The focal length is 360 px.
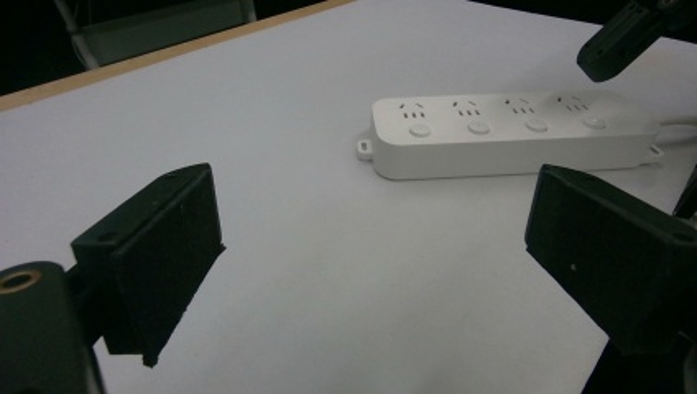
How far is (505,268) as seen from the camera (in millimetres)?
206

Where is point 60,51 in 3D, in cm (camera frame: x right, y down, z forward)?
(-160.5, -81.1, 196.8)

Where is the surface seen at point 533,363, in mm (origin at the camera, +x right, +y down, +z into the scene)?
(86, 78, 166)

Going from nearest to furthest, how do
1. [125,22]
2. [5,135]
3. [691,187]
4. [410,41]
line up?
1. [691,187]
2. [5,135]
3. [410,41]
4. [125,22]

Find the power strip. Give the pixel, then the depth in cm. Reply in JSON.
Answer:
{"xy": [512, 135], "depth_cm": 25.1}

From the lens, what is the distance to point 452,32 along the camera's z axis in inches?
20.13

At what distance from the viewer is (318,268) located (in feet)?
0.697

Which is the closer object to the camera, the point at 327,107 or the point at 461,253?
the point at 461,253

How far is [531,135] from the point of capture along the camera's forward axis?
9.85 inches

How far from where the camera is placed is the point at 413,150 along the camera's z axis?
0.249 meters

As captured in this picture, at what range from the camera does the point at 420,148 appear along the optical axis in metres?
0.248

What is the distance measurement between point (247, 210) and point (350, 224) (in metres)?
0.075

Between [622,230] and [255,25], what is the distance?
62.1 centimetres

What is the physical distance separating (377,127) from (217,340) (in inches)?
6.85

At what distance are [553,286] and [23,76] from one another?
2557mm

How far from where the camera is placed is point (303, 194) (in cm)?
26.2

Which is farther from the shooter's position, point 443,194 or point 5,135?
point 5,135

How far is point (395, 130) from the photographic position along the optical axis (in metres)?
0.260
